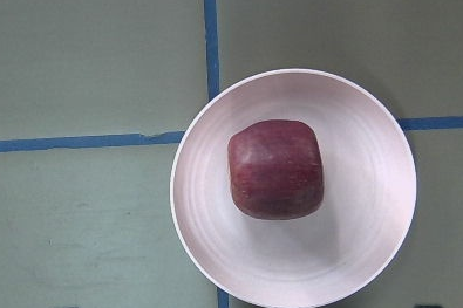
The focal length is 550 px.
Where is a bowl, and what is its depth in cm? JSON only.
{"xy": [314, 260], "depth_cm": 46.8}
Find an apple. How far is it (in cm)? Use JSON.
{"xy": [274, 155], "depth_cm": 38.2}
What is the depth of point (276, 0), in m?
0.44
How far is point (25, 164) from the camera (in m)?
0.47
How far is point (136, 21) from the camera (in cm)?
44.7
